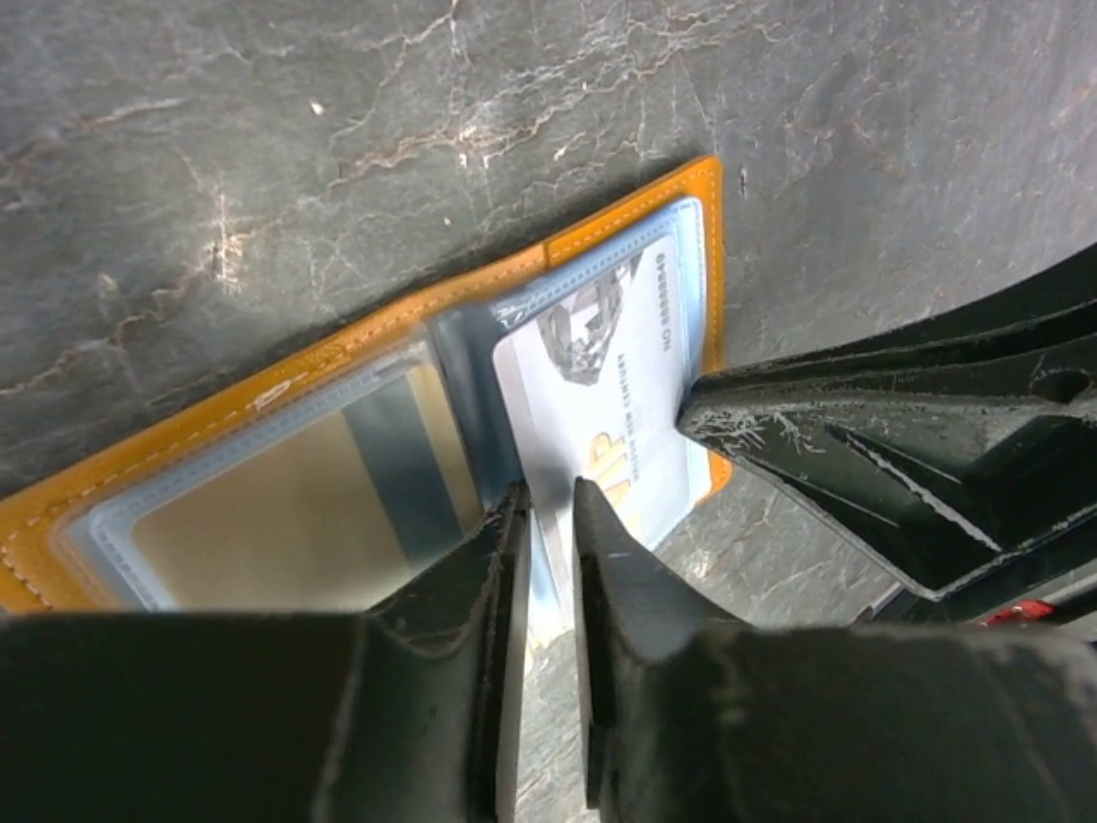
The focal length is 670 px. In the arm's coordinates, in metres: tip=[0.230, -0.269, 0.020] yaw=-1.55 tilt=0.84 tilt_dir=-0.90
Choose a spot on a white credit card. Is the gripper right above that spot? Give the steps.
White credit card: at (604, 386)
Spot straight below the gripper: (536, 494)
Error right in the image ≈ 0.020 m
Error up in the image ≈ 0.021 m
Image right, in the arm's axes = (cos(yaw), sin(yaw)) = (cos(-1.55), sin(-1.55)) = (0.021, -1.000)
Image up, in the arm's axes = (-sin(yaw), cos(yaw)) = (1.000, 0.021)
Move = error right * image right + error up * image up = 0.020 * (0.021, -1.000) + 0.021 * (1.000, 0.021) = (0.021, -0.020) m
Target = tip + move = (0.230, -0.269) + (0.021, -0.020) = (0.251, -0.289) m
Distance to move = sqrt(0.021^2 + (-0.020)^2) = 0.029 m
Lined up (within 0.02 m)? 0.029 >= 0.02, so no
